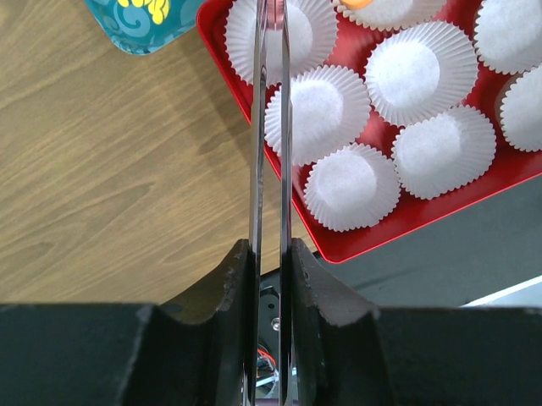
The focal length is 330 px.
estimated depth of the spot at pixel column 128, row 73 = 26.2 centimetres
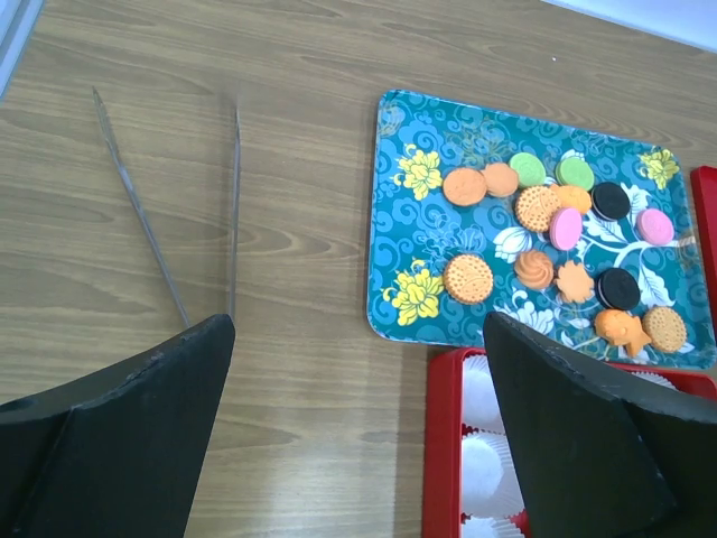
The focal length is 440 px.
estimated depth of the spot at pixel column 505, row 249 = 44.3 centimetres
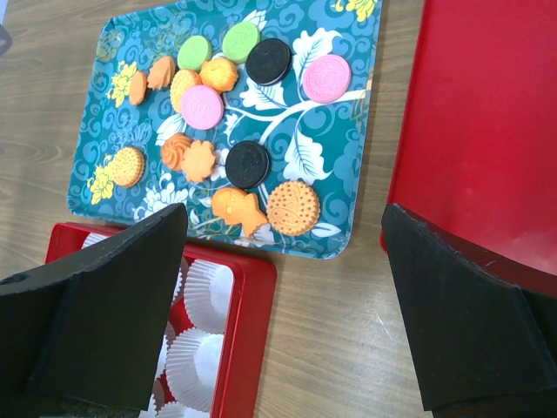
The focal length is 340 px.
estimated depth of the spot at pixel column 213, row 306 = 32.4 centimetres
